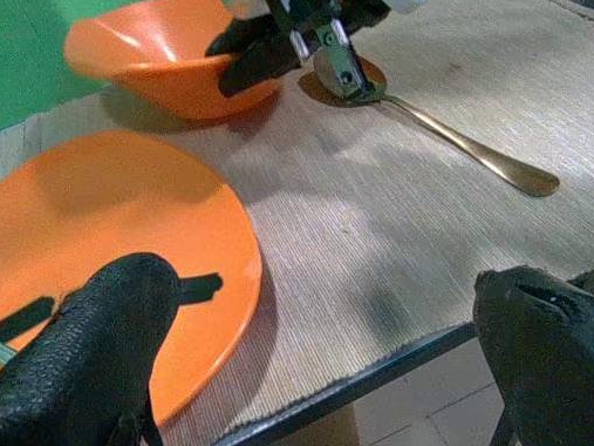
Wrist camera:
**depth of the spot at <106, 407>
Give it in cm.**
7 cm.

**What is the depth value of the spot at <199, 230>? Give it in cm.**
26 cm.

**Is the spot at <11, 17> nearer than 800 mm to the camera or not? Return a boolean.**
True

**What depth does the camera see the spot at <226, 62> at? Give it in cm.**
26 cm.

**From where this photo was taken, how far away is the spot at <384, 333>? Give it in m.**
0.22 m.

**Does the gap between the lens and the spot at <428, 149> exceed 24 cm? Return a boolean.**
True

